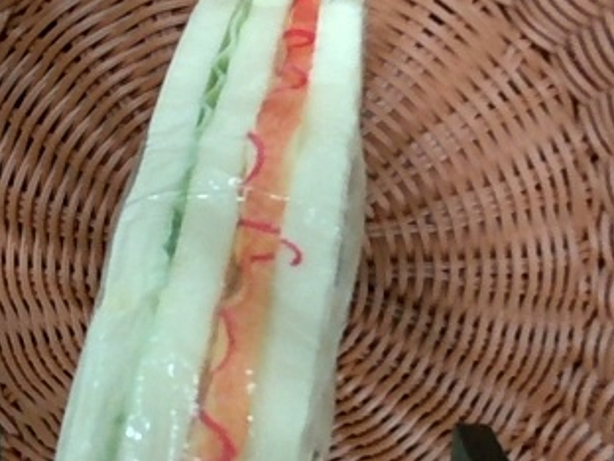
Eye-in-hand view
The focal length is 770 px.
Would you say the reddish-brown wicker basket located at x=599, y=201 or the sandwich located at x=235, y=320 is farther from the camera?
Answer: the reddish-brown wicker basket
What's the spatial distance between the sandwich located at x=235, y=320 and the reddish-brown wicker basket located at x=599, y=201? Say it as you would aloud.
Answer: one hundred thirty-five millimetres
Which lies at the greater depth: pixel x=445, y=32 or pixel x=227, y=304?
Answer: pixel x=445, y=32
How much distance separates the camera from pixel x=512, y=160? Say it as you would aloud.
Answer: two hundred thirty-six millimetres
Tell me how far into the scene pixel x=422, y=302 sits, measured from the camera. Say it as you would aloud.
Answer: two hundred fifty millimetres
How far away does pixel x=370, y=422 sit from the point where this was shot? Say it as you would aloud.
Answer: two hundred sixty-two millimetres
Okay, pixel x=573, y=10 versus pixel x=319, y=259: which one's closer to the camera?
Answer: pixel x=319, y=259
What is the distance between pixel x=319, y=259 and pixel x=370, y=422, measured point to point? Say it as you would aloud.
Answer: one hundred eleven millimetres
